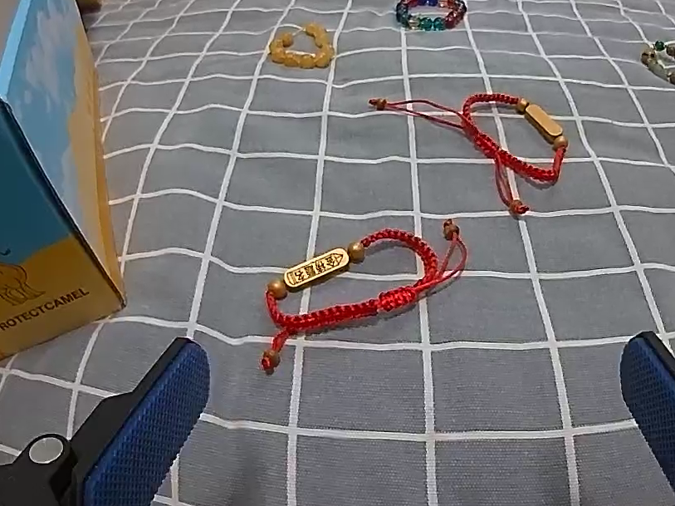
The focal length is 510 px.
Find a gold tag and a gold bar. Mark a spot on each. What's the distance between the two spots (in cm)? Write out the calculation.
Gold tag: pixel (326, 263), depth ~ 21.6 cm
Gold bar: pixel (539, 117), depth ~ 28.2 cm
Offset in the image plane ~ 13.2 cm
Depth offset = 28.2 - 21.6 = 6.6 cm
Distance = sqrt(offset in the image plane**2 + depth offset**2) = sqrt(13.2**2 + 6.6**2) = 14.8 cm
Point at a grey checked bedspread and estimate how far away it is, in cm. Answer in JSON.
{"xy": [437, 478], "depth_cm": 15.7}
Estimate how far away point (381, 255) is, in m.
0.226
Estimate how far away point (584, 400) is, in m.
0.172
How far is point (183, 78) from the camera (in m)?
0.316
